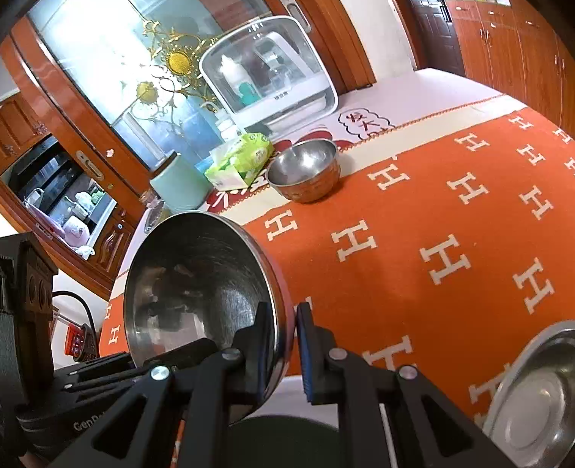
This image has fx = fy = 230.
Depth to the point at (342, 313), please. Report lengths in inches.
Judging by eye, the point at (342, 313) is 8.4 inches from the camera.

Is the point at (98, 217) nearer to the point the photo was taken from than the point at (149, 227)?
No

Is the point at (302, 248) more distant from the camera than 20 inches?
No

